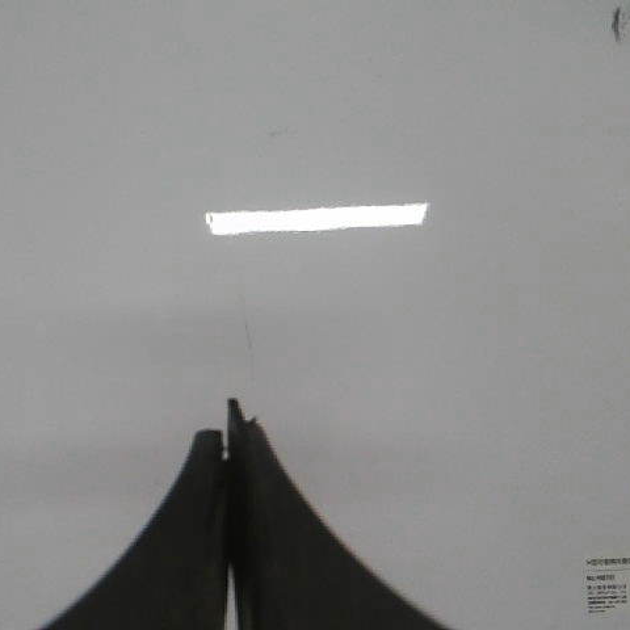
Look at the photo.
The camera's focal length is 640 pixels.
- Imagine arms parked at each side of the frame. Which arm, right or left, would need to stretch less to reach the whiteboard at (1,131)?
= left
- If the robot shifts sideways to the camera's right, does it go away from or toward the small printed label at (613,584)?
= toward
